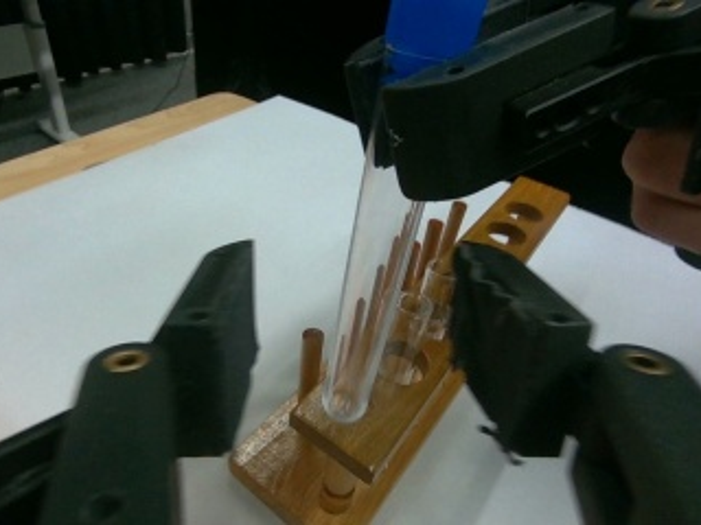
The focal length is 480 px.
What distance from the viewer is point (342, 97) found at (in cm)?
117.8

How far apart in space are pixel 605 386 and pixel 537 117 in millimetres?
44

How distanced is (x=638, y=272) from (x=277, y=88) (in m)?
1.110

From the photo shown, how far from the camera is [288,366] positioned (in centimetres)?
28.2

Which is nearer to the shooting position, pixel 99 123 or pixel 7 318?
pixel 7 318

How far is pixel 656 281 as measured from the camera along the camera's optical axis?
0.409 meters

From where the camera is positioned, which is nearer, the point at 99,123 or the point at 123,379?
the point at 123,379

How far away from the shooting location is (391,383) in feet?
0.586

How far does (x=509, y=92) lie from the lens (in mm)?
82

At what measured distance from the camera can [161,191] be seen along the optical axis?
1.329 feet

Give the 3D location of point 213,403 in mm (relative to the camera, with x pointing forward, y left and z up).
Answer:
(77, 23, -23)

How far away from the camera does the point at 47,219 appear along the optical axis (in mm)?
352

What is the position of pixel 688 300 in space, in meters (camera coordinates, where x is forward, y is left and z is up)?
(0.394, -0.264, -0.030)

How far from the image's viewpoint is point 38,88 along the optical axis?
1.914 m

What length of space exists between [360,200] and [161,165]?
39.5 cm

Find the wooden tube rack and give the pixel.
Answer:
(373, 421)

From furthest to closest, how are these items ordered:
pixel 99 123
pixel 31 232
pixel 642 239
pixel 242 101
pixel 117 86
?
1. pixel 117 86
2. pixel 99 123
3. pixel 242 101
4. pixel 642 239
5. pixel 31 232

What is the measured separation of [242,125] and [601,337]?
40.6cm
